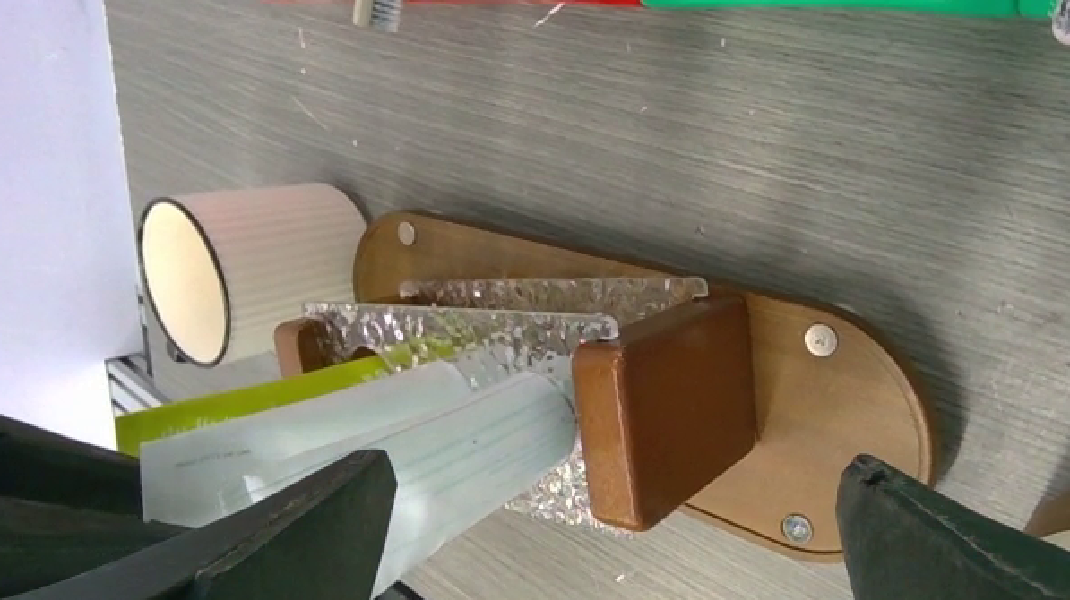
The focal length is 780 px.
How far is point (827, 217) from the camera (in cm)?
28.3
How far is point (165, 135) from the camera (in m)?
0.555
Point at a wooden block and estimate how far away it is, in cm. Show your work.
Position in the image: (667, 378)
Opposite edges: (655, 315), (682, 503)
Apparent size = √((682 - 655)² + (503 - 315)²) = 190 px
Real size ≈ 6.1 cm
Distance from the camera = focal length · real size / apparent size = 780 · 6.1 / 190 = 25.0 cm
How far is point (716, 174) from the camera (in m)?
0.304
